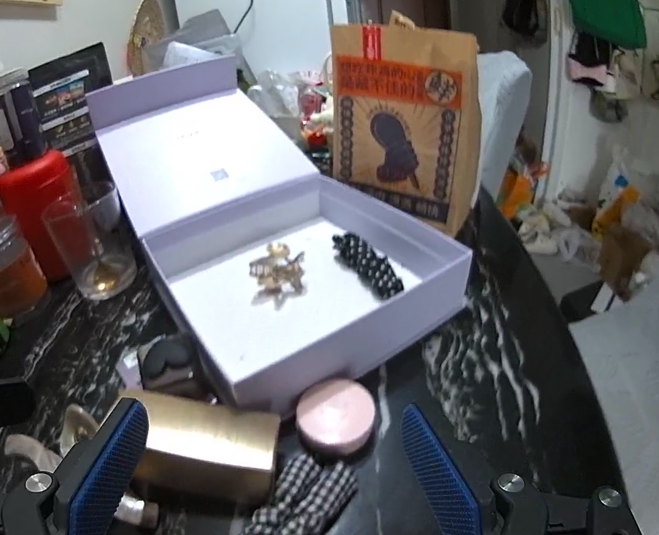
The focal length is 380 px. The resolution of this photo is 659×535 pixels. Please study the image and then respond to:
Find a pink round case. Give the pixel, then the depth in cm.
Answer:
[336,417], 22.5 cm

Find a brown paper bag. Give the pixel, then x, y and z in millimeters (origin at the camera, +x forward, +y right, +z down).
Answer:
[400, 120], at (379, 78, -154)

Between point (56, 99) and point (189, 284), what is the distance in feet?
1.11

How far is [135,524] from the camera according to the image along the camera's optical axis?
0.17 meters

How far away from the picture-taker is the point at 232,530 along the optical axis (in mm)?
180

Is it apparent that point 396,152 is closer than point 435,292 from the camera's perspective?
No

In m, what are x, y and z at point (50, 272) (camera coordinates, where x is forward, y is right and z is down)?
(0.378, -0.338, 0.000)

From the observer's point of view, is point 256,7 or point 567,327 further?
point 256,7

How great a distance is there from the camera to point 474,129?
0.37 meters

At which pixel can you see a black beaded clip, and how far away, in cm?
[367,263], 35.5 cm

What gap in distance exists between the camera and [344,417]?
225 mm

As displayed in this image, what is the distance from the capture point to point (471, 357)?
288 mm

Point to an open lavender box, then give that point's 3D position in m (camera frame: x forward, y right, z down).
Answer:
(463, 260), at (0.299, 0.109, -0.007)

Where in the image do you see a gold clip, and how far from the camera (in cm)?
[276, 267], 34.9 cm

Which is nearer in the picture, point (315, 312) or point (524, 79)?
point (315, 312)

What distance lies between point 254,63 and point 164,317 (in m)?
0.95

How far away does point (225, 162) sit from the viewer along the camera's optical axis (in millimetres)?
427

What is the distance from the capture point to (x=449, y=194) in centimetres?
39.0

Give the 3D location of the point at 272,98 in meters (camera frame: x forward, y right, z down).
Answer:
(0.583, -0.086, -0.280)

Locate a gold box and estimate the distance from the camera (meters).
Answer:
(208, 447), 0.182 meters

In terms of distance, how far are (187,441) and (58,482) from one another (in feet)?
0.43

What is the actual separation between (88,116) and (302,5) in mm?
792

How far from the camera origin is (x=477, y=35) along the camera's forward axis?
2.66 m
